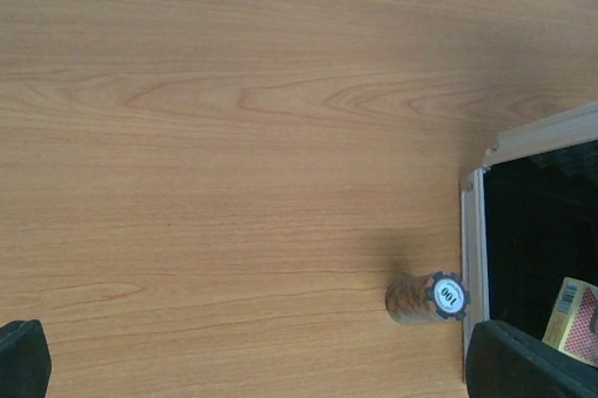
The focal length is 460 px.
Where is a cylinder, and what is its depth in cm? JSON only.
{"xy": [429, 298], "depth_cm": 35.6}
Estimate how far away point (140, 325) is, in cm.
35.6
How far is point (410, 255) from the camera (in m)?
0.442
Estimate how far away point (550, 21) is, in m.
0.626
